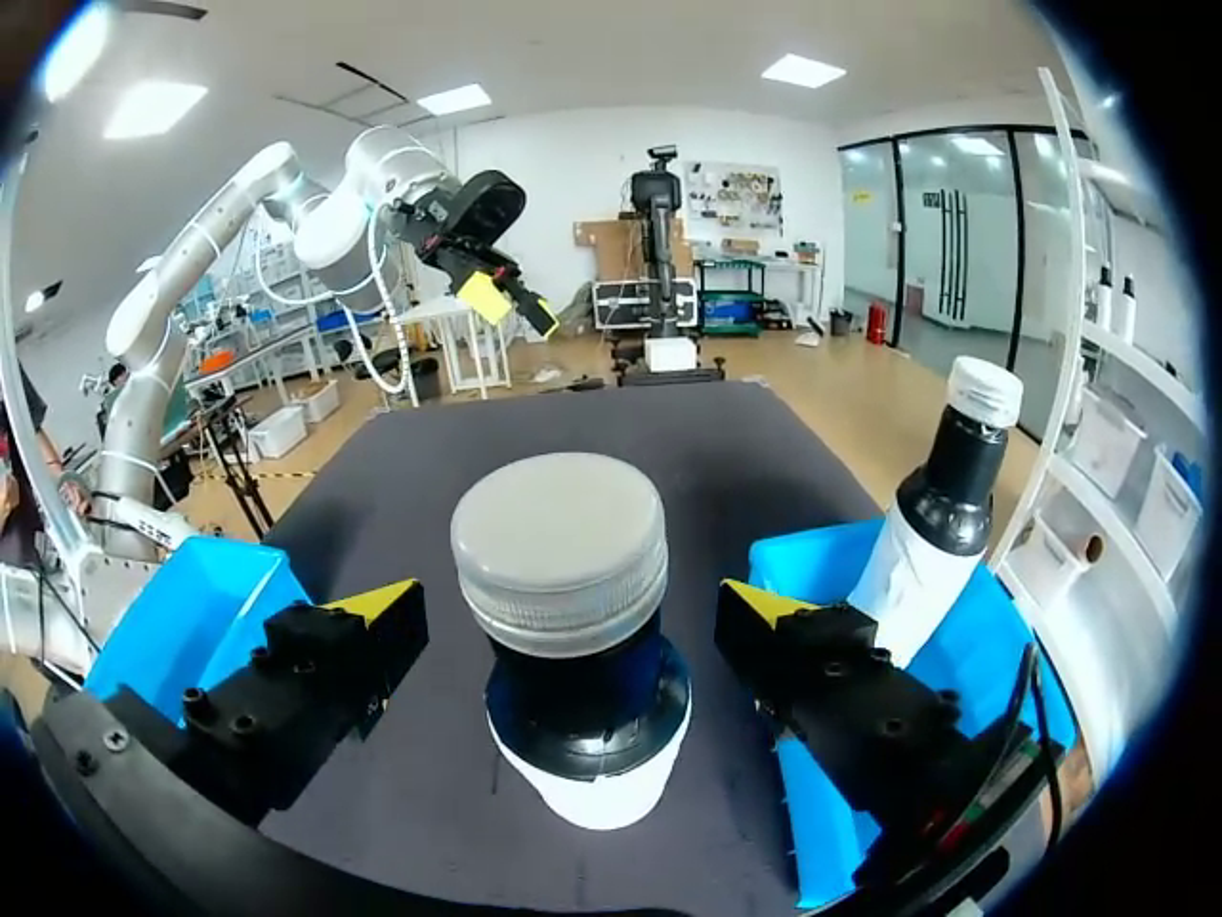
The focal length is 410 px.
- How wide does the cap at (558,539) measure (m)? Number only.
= 0.036
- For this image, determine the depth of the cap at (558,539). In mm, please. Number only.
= 65
